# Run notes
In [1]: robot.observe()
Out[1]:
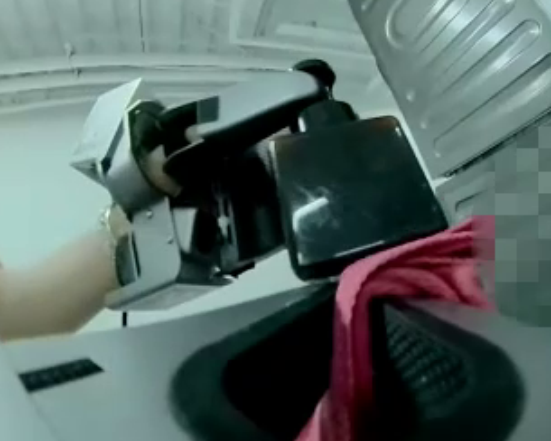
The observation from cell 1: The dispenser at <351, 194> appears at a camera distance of 109 mm.
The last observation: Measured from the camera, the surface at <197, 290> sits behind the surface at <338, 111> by 50 mm.
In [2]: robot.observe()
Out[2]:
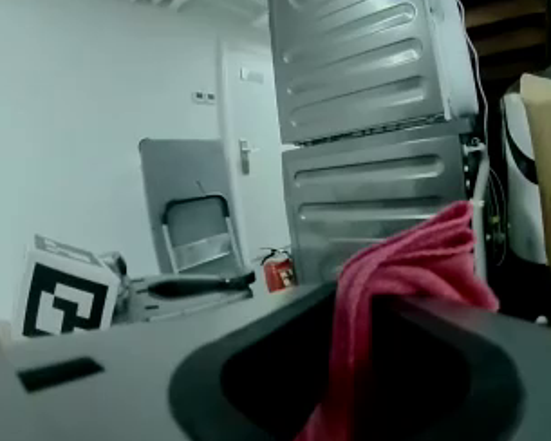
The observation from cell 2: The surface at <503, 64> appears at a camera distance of 1357 mm.
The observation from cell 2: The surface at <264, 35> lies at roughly 2474 mm from the camera.
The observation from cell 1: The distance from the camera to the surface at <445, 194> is 620 mm.
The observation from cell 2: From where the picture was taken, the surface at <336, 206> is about 693 mm away.
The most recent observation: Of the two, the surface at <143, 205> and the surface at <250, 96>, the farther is the surface at <250, 96>.
